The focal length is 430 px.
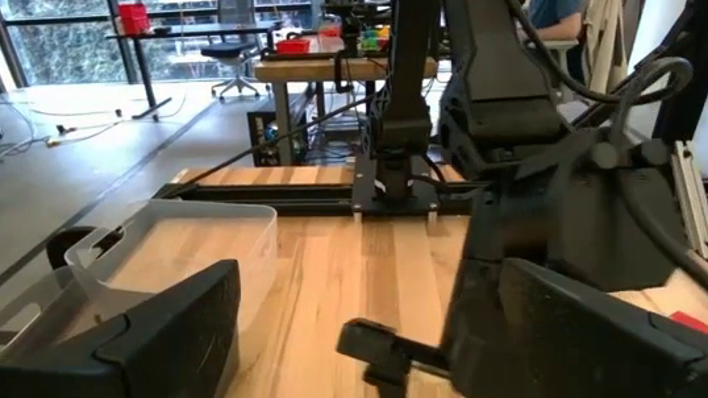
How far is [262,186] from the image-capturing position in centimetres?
70.4

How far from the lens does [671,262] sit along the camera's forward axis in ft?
0.617

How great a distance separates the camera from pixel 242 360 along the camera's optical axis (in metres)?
0.396

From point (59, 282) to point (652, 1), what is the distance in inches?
161.98

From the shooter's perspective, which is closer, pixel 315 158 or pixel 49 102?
pixel 315 158

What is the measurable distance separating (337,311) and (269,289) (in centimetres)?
8.9

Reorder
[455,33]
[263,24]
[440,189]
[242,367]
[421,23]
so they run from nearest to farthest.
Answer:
[455,33] < [242,367] < [421,23] < [440,189] < [263,24]

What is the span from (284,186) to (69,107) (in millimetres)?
4753

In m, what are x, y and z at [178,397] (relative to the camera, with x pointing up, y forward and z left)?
(-0.034, 0.072, 0.031)

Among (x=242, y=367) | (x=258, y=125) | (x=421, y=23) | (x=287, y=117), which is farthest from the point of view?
(x=258, y=125)

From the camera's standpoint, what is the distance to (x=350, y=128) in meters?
2.946

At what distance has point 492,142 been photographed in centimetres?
26.8

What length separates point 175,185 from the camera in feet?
2.371

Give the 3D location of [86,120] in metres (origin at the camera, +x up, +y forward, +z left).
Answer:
(0.761, 4.021, 2.598)

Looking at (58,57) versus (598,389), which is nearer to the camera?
(598,389)

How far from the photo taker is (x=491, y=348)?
0.666 feet

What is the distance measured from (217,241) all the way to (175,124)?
371.8 cm

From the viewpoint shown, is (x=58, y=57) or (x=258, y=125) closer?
(x=258, y=125)

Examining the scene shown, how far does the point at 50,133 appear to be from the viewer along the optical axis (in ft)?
12.359

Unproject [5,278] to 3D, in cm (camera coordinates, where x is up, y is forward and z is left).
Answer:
(-37.6, 193.0, 164.8)

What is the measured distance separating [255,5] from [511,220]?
14.847ft

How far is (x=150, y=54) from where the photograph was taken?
4571mm

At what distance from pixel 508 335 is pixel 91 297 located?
1.340ft
